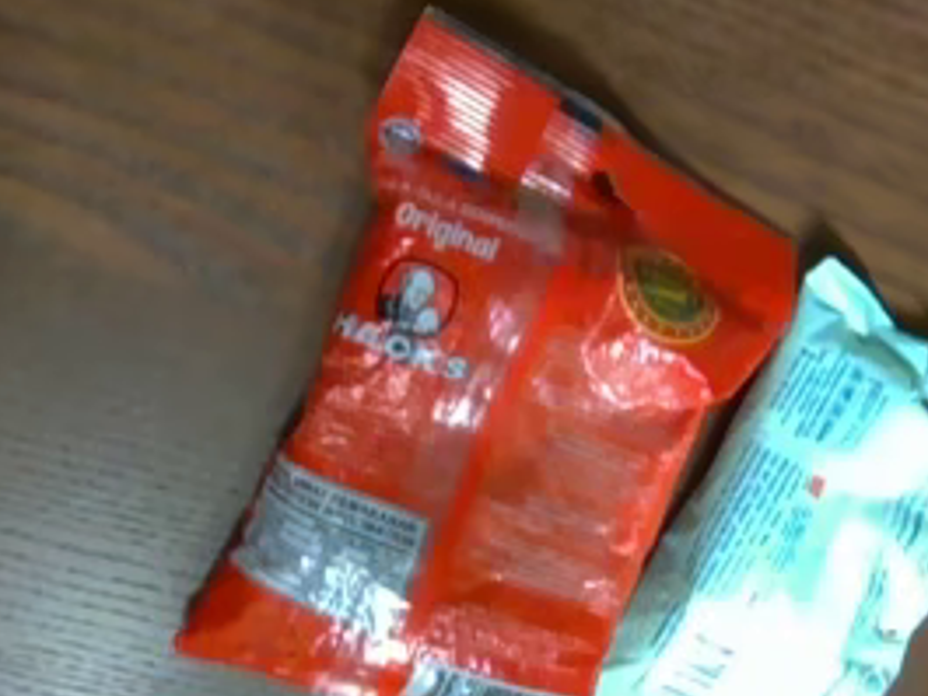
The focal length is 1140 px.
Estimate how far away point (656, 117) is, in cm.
28.4
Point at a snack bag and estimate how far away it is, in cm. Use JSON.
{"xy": [569, 292], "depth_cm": 25.8}
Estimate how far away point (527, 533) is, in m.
0.27
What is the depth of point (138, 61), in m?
0.27
